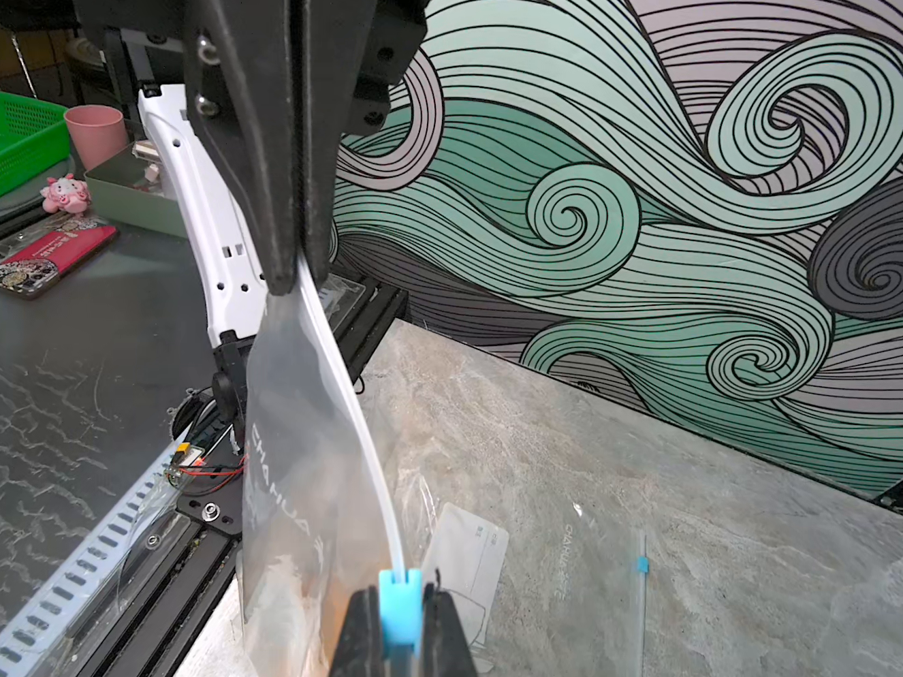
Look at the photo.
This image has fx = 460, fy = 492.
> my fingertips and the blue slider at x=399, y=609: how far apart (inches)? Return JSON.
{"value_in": 0.3}
